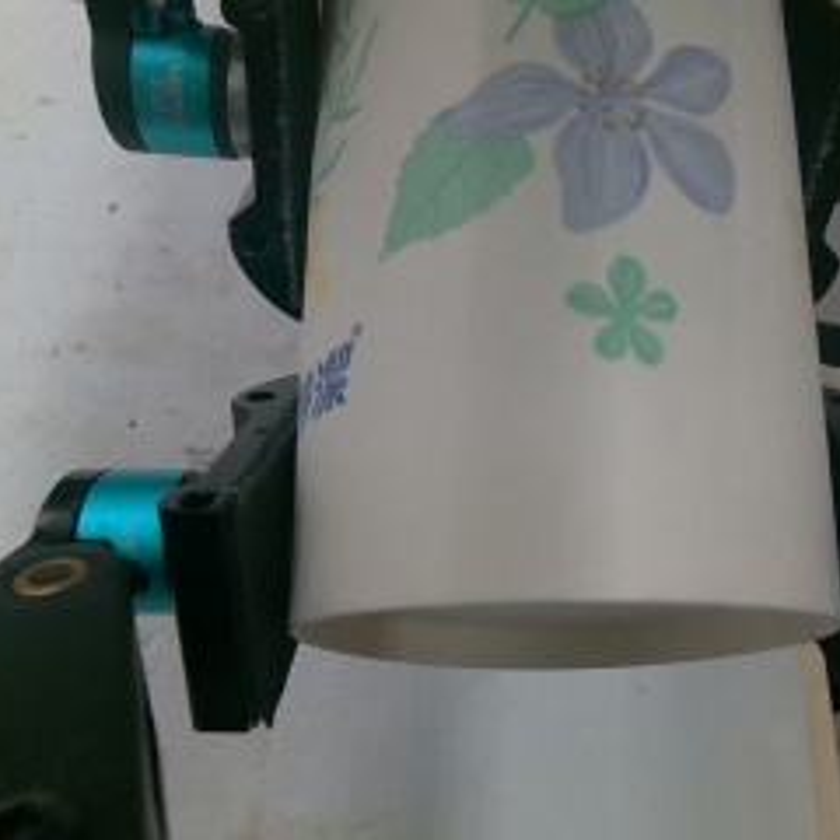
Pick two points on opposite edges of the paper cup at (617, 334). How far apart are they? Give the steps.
Actual span ~ 4.5 cm
Edge pixels: (302, 334), (813, 334)
Apparent span = 813 - 302 = 511 px
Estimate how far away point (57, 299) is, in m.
0.21
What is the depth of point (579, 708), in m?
0.19
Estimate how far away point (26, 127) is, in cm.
23.0
